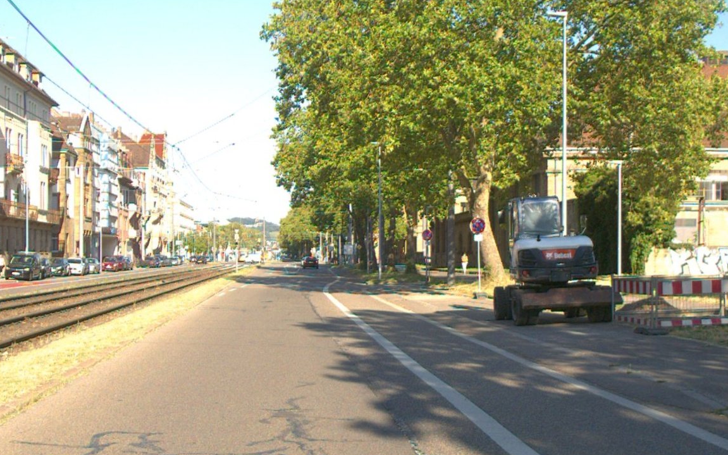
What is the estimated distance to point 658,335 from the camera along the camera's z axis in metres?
19.7

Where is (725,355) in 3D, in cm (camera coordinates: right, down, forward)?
(558, 189, 1615)

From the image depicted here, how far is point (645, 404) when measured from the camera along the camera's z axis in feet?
38.3

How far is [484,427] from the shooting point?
373 inches

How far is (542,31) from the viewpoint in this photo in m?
34.6

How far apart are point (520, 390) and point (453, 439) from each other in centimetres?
385

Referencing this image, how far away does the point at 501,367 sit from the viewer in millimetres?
15128

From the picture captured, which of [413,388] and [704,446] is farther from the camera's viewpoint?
[413,388]

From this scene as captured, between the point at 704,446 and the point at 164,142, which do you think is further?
the point at 164,142

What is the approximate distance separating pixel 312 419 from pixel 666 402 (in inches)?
183

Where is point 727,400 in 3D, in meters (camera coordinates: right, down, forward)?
(4.22, 1.91, 12.12)

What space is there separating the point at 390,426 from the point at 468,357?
7.40 meters

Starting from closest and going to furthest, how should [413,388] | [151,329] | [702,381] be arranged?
[413,388] → [702,381] → [151,329]

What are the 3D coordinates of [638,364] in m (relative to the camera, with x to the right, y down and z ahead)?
(4.04, 1.92, 15.31)

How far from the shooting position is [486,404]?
36.1 feet

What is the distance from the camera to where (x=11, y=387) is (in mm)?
10621

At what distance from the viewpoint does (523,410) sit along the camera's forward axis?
35.3 feet

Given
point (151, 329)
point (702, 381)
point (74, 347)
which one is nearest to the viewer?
point (702, 381)

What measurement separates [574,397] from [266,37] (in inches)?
1225

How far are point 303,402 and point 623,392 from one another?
4237 millimetres

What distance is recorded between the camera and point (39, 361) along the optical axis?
1368cm

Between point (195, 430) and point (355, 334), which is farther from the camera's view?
point (355, 334)

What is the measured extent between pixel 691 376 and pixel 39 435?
8.81m
